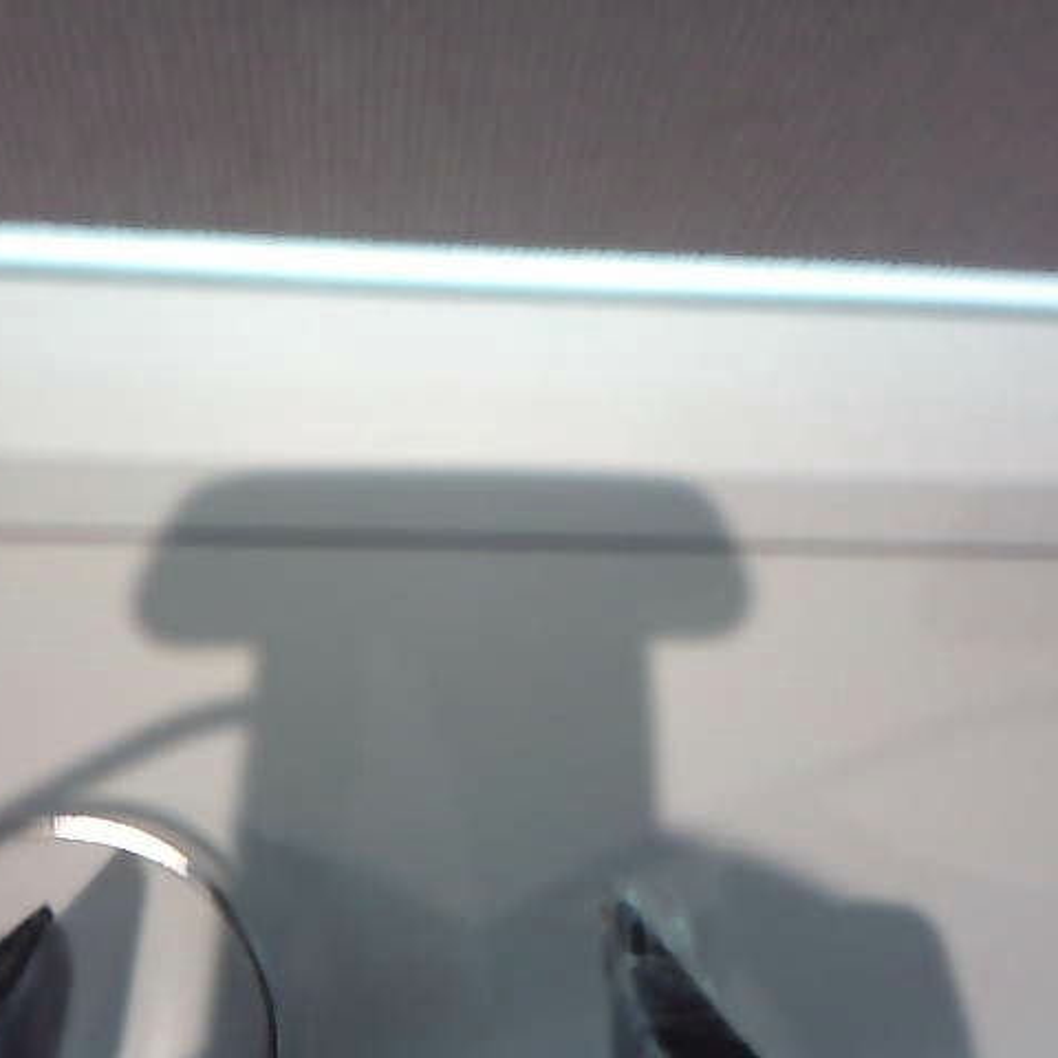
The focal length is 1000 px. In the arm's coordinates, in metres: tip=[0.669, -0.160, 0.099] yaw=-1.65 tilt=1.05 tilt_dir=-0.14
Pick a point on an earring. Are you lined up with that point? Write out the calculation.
Earring: at (126, 832)
Where the gripper would land if lowered vertically: (339, 957)
Gap right in the picture ≈ -0.029 m
Gap up in the picture ≈ 0.015 m
Picture right, in the arm's axes = (cos(yaw), sin(yaw)) = (cos(-1.65), sin(-1.65)) = (-0.079, -0.997)
Picture up, in the arm's axes = (-sin(yaw), cos(yaw)) = (0.997, -0.079)
Move = gap right * picture right + gap up * picture up = -0.029 * (-0.079, -0.997) + 0.015 * (0.997, -0.079) = (0.017, 0.028) m
New position = tip + move = (0.669, -0.160) + (0.017, 0.028) = (0.686, -0.132) m
Distance to move = sqrt(0.017^2 + 0.028^2) = 0.033 m
Lined up (within 0.02 m)? 0.033 >= 0.02, so no
